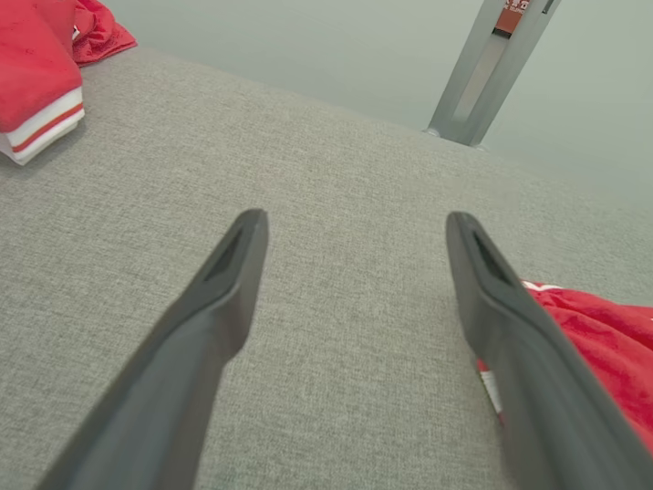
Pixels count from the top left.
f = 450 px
> Can you tell how far the surface at (348, 71) is from the camera?
About 27in.
> When you look at this picture and think about how far things are from the camera, which would you say is nearer, the surface at (9, 358) or the surface at (308, 153)?
The surface at (9, 358).
> Check: the surface at (99, 183) nearer than 20in to camera? Yes or no?
Yes.
> Give me the depth of the surface at (195, 149).
About 12in.
> Tell me how far into the scene the surface at (439, 15) sits, measured from the camera.
About 24in.
> How much distance lies between the surface at (220, 129) and the surface at (439, 15), point to point?
About 18in.
> What is the depth value of the surface at (220, 129)?
About 13in.
> Taking depth into account, what's the distance between the surface at (195, 149) and the surface at (348, 71)?
About 18in.
